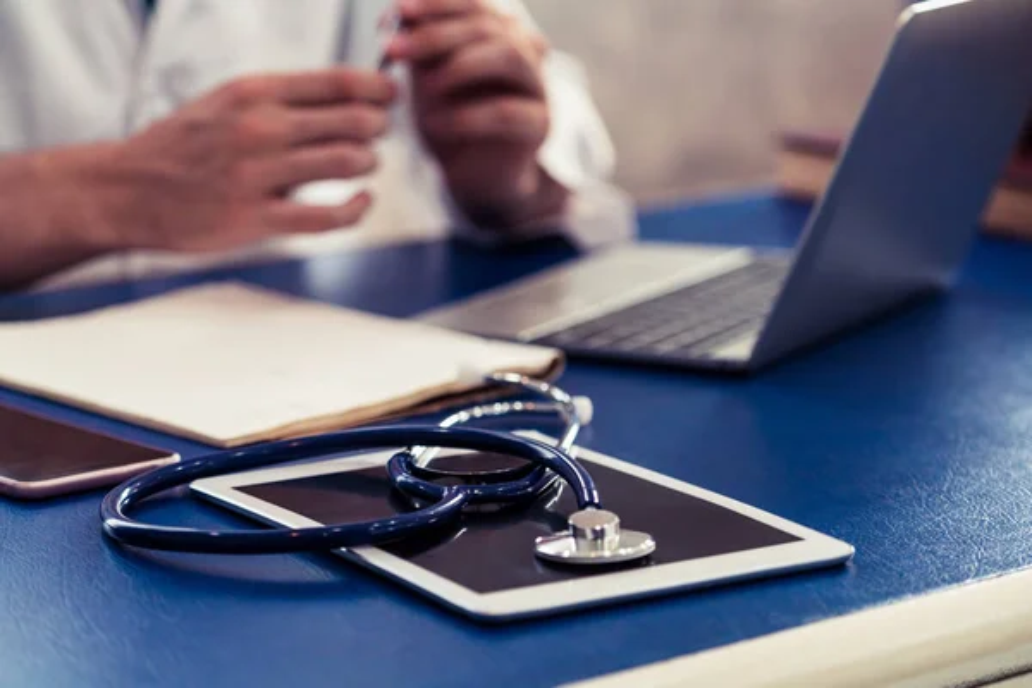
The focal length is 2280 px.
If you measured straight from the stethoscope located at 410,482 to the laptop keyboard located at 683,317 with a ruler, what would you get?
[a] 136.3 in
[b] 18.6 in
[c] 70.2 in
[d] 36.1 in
[b] 18.6 in
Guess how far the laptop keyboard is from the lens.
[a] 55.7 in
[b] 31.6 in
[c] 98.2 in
[a] 55.7 in
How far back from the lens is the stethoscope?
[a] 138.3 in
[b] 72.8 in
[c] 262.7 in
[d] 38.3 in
[d] 38.3 in
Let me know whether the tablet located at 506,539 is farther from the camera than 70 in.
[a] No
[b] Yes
[a] No
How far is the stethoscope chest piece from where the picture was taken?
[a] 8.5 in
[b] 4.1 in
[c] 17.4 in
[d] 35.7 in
[d] 35.7 in
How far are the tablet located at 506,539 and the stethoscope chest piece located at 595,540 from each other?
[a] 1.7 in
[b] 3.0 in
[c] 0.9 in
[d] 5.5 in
[a] 1.7 in
